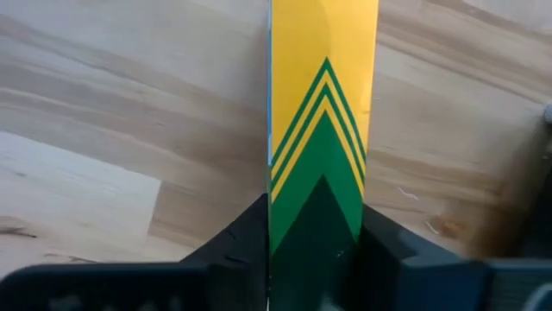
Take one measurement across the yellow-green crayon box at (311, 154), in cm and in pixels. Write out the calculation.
Real size ≈ 2.4 cm
Opposite edges: (268, 153), (365, 156)
Size in pixels = √((365 − 268)² + (156 − 153)²) = 97 px
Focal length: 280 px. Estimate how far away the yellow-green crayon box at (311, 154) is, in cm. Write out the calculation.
Distance from the camera = focal length × real size / size in pixels = 280 × 2.4 / 97 = 6.9 cm
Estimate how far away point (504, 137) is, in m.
0.148
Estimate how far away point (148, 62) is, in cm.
13.7
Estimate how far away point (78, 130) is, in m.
0.142
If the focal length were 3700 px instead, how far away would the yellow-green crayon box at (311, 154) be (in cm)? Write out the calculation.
Distance from the camera = focal length × real size / size in pixels = 3700 × 2.4 / 97 = 91.5 cm
